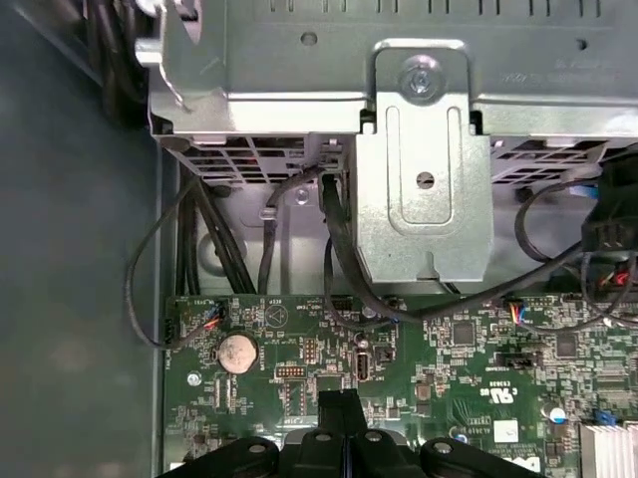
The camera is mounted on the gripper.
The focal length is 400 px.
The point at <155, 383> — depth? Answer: Roughly 20.4 centimeters.
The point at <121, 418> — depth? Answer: Roughly 16.9 centimeters.
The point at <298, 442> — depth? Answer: Roughly 10.7 centimeters.
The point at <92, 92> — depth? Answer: Roughly 14.9 centimeters.
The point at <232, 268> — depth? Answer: Roughly 22.5 centimeters.
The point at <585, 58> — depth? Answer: Roughly 14.3 centimeters.
